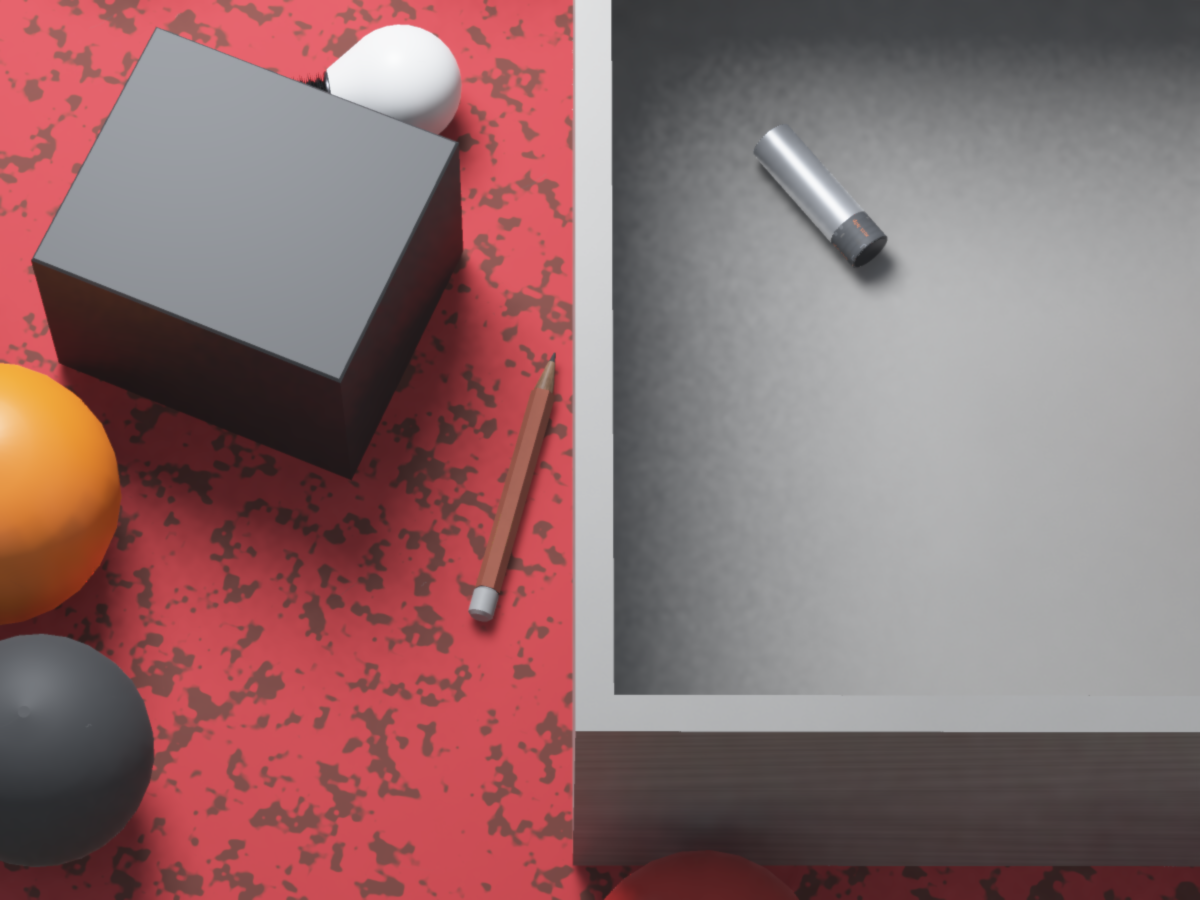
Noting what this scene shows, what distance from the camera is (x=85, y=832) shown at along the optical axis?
1.13 m

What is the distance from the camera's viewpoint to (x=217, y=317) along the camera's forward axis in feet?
3.79

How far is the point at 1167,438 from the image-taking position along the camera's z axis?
4.009 feet

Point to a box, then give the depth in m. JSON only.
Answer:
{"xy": [252, 251], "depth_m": 1.164}

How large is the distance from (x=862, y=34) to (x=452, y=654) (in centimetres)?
24.7

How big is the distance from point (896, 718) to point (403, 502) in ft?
0.70

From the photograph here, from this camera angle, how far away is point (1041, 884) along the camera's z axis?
1.17 metres

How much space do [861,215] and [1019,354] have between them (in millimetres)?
65

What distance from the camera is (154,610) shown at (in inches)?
47.19

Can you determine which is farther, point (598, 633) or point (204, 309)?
point (204, 309)

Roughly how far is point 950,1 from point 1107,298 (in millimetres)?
115

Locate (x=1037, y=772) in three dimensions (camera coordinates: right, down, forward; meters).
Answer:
(0.120, 0.088, 1.091)

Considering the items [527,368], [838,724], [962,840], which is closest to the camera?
[838,724]

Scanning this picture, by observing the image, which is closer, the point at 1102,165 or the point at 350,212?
the point at 350,212

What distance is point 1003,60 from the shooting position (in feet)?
4.18

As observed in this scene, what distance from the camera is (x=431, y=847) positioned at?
1170mm

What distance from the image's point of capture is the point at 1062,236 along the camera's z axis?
49.16 inches

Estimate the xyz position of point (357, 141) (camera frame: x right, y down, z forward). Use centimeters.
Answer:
(-7.2, -9.1, 117.8)

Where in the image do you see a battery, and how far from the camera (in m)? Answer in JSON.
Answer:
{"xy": [820, 195], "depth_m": 1.238}
